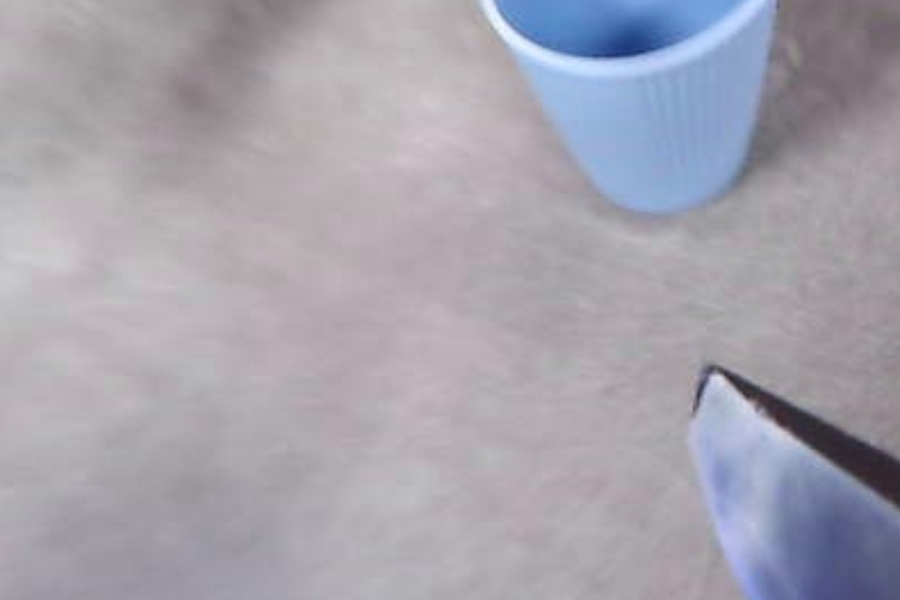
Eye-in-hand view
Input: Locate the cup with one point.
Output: (641, 23)
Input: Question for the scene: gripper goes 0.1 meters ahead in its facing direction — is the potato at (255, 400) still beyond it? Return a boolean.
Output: I don't see the potato anywhere in the frame.
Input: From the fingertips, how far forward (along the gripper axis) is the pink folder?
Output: This image doesn't seem to have a pink folder in it.
